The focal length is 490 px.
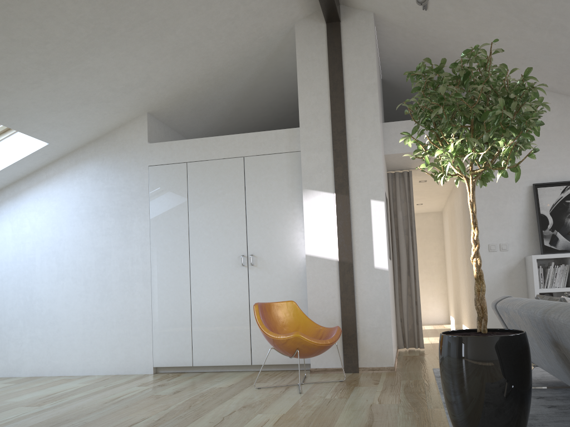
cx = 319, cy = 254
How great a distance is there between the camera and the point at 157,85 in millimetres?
5065

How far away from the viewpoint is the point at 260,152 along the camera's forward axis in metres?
5.18

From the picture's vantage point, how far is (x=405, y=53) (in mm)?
5544

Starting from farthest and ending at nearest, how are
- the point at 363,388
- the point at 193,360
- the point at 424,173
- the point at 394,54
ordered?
the point at 424,173 → the point at 394,54 → the point at 193,360 → the point at 363,388

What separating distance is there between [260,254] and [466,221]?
9.14 feet

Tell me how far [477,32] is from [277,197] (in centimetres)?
248

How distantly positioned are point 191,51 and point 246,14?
0.65 meters

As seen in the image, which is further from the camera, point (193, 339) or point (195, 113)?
point (195, 113)

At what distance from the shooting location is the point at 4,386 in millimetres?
4926

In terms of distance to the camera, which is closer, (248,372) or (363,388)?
(363,388)

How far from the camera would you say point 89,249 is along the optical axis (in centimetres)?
545

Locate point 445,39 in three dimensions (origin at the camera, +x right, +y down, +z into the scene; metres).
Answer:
(1.27, -2.16, 4.97)

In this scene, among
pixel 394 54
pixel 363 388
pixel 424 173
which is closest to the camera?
pixel 363 388

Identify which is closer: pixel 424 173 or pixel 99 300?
pixel 99 300

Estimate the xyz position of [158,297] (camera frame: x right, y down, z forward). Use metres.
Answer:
(-1.71, 0.46, 5.28)

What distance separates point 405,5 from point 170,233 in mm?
3263

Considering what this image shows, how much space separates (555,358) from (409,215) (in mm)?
3840

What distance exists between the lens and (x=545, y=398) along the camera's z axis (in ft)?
10.8

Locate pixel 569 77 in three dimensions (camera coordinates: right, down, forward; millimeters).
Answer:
(2485, -1762, 4900)

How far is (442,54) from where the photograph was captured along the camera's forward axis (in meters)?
5.30

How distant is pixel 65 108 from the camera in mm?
4776

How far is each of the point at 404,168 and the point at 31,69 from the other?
4.15 m

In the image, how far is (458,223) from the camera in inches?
284
